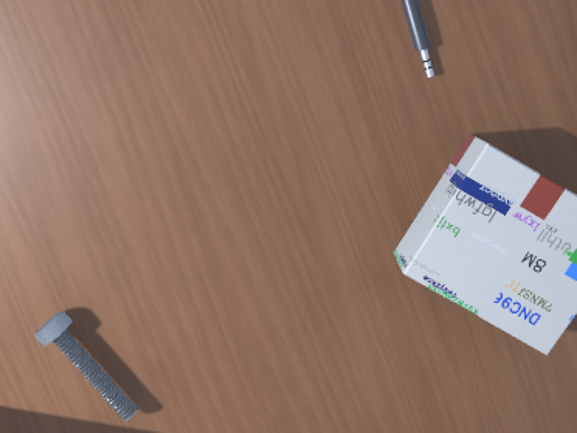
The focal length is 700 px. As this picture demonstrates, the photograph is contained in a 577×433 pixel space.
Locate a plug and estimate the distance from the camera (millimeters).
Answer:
[416,27], 330 millimeters

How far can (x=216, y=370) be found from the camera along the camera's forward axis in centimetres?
38.2

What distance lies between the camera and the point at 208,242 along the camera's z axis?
14.33 inches

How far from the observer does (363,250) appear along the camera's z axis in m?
0.36

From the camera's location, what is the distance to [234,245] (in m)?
0.36

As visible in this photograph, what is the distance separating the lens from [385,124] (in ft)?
1.15

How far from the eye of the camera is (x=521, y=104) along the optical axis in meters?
0.35

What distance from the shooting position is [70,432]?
0.39m

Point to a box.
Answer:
[511,244]

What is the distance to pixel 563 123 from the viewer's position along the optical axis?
34.9 cm

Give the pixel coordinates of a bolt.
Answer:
(86, 363)
